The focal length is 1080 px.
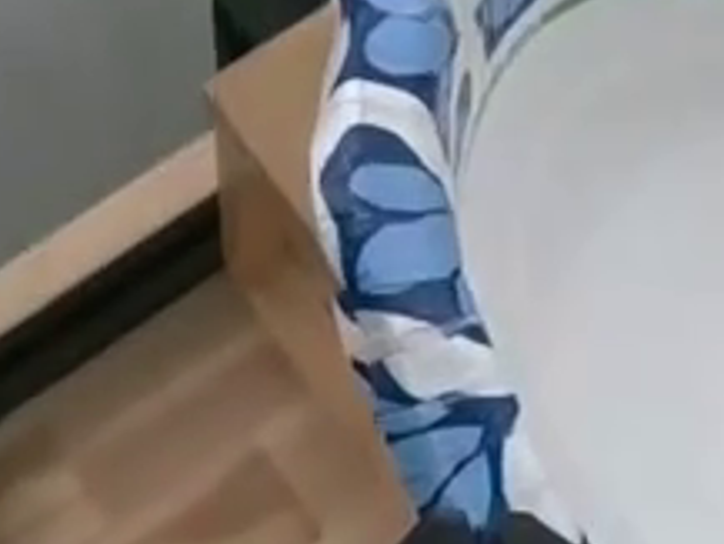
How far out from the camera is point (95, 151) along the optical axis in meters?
1.21

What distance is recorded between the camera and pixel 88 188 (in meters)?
1.20

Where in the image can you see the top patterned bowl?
(408, 438)

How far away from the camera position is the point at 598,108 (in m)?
0.18

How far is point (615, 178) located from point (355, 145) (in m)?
0.07

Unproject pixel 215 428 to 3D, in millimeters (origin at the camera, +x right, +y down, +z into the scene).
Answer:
(-50, 54, 370)

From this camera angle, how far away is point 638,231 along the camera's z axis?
18.1 cm

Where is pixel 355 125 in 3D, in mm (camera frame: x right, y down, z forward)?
(-1, -17, 130)

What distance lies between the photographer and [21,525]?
14.06 inches

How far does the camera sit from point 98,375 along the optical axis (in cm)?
37.0

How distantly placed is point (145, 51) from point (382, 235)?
116.4cm

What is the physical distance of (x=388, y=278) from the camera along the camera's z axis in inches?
4.81

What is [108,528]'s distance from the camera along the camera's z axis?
36.0cm
